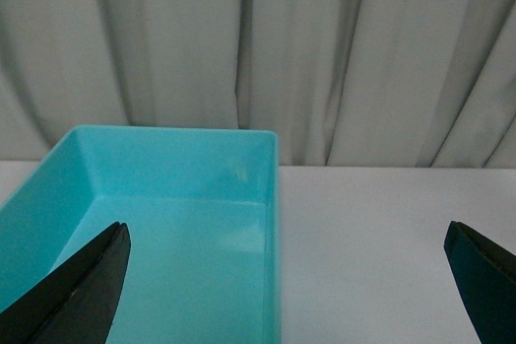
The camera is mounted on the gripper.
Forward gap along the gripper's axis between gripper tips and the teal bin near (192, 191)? 32.0 centimetres
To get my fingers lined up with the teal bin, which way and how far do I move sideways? left by 7.5 centimetres
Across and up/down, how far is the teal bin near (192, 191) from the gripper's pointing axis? left by 7.5 centimetres, down by 23.1 centimetres
